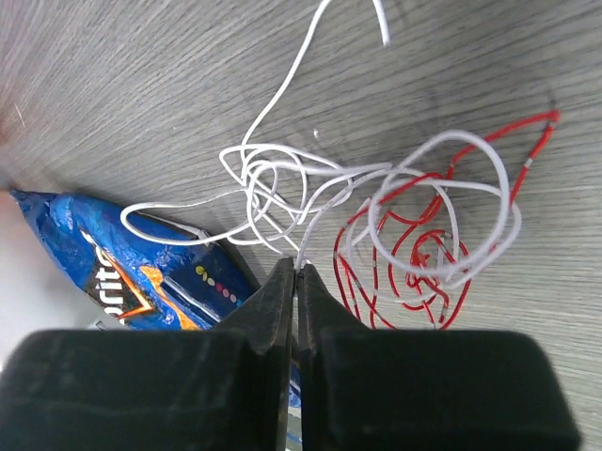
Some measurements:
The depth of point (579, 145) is 9.9 centimeters.
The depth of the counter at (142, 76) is 18.8 centimeters.
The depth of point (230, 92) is 15.9 centimeters.
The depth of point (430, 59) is 10.7 centimeters.
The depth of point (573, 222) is 11.2 centimeters.
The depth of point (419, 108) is 11.8 centimeters.
